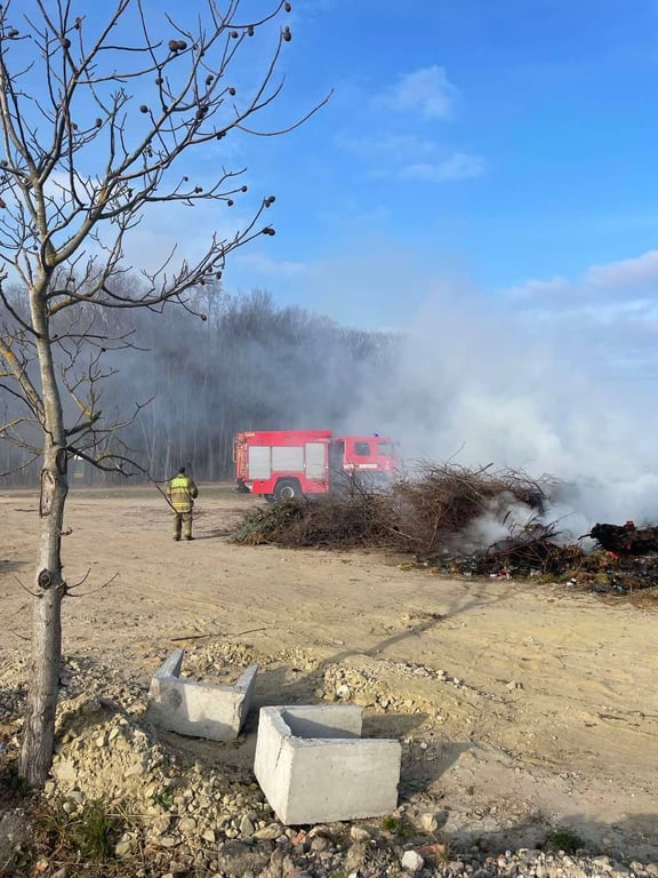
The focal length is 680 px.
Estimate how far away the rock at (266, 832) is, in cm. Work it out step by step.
Endpoints: (254, 837), (282, 827)
True span ≈ 13.7 cm
Apparent span = √((282 − 254)² + (837 − 827)²) = 30 px
Depth = focal length × true span ÷ apparent span = 680 × 13.7 ÷ 30 = 310.5 cm
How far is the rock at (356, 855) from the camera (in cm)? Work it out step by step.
Endpoints: (358, 841), (353, 873)
True span ≈ 13.7 cm
Apparent span = √((358 − 353)² + (873 − 841)²) = 32 px
Depth = focal length × true span ÷ apparent span = 680 × 13.7 ÷ 32 = 291.1 cm
